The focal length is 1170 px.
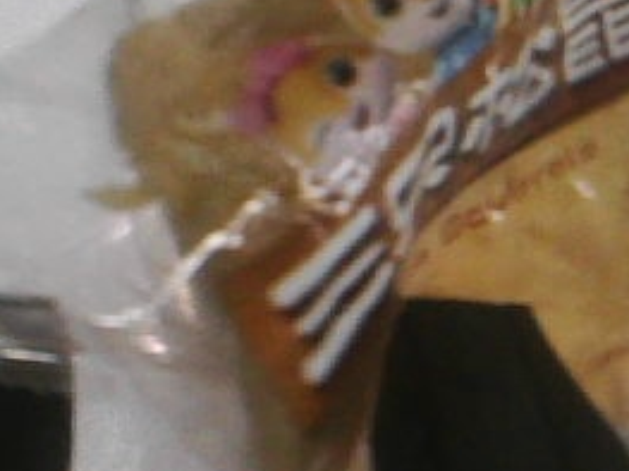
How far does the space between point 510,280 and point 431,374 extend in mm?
38

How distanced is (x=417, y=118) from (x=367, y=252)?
1.4 centimetres

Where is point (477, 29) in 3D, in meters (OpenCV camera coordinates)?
(0.017, -0.021, 0.120)

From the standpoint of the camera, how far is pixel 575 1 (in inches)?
5.14

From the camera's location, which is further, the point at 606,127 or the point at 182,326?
the point at 606,127

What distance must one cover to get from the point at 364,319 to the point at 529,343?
1.6 cm

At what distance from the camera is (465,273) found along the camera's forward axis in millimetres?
133

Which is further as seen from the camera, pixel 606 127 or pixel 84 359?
pixel 606 127

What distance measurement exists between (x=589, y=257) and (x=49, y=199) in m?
0.065

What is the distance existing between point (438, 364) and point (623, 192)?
5.1cm

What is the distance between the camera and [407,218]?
0.118 m

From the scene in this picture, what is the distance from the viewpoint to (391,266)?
116 mm

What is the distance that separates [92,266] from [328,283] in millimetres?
22

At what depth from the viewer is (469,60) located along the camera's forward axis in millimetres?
120

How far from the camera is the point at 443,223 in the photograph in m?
0.130

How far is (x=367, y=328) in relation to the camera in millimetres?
114

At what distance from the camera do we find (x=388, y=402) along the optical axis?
113 millimetres

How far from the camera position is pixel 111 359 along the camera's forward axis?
0.108 m

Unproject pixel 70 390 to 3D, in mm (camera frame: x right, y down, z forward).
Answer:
(-21, 14, 104)

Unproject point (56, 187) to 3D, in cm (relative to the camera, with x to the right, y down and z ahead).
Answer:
(-2.6, -0.5, 11.5)
